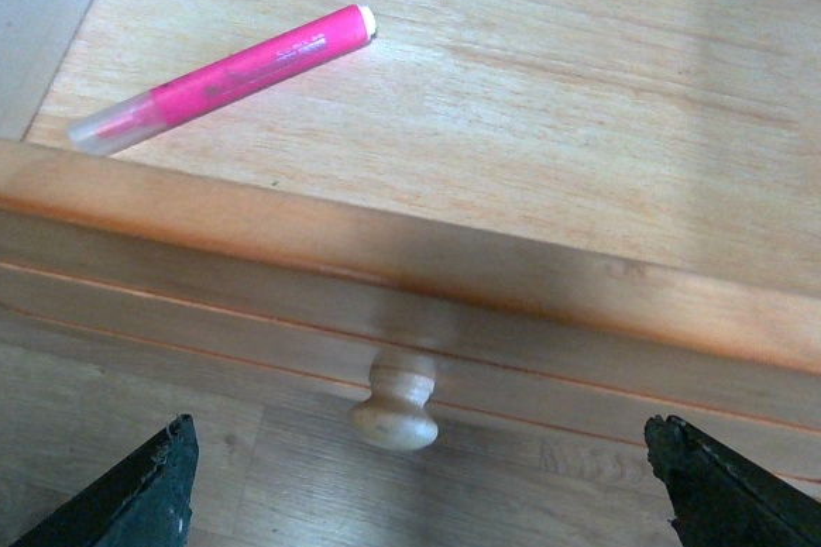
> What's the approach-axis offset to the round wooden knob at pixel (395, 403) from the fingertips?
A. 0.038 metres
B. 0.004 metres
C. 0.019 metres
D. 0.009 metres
A. 0.038 metres
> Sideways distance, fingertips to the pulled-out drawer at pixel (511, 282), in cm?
Right by 1.4 centimetres.
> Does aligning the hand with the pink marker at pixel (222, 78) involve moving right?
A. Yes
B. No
B. No
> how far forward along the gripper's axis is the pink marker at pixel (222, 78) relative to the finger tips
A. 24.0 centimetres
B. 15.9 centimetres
B. 15.9 centimetres
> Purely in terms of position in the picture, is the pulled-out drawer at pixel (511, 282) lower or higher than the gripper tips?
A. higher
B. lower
A. higher
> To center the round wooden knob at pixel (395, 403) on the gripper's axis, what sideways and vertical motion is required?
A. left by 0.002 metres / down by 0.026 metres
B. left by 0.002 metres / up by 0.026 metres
A. left by 0.002 metres / down by 0.026 metres
